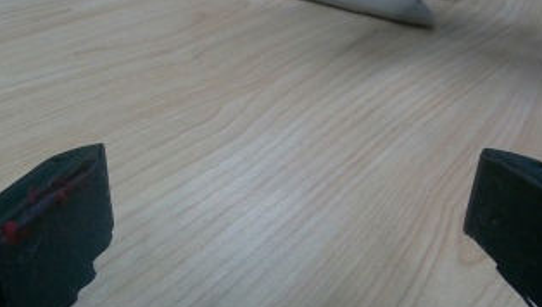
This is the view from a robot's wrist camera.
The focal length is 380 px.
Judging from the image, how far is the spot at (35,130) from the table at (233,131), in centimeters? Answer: In the real scene, the spot at (35,130) and the table at (233,131) are separated by 9.4 cm, point to point.
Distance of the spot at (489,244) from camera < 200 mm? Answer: yes
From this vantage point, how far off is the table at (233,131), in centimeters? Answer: The depth of the table at (233,131) is 18.6 cm.
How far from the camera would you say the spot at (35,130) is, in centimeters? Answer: The camera sees the spot at (35,130) at a depth of 17.1 cm.
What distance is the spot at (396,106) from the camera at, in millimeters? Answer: The distance from the camera to the spot at (396,106) is 219 mm.
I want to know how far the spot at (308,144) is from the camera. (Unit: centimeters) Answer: Relative to the camera, the spot at (308,144) sits at a depth of 18.7 cm.
